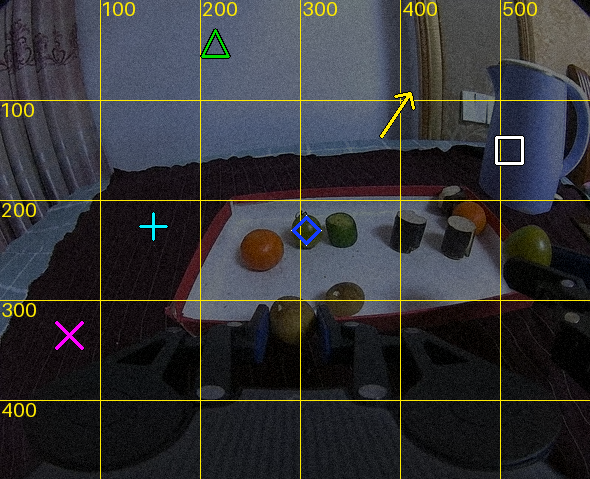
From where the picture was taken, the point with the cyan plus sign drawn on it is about 37.6 cm away.
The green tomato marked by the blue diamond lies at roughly 28.1 cm from the camera.
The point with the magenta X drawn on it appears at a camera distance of 21.2 cm.
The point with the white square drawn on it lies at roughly 29.7 cm from the camera.
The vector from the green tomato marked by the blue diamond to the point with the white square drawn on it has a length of 33.1 cm.
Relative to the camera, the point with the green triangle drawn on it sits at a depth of 67.7 cm.
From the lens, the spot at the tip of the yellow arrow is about 70.0 cm away.
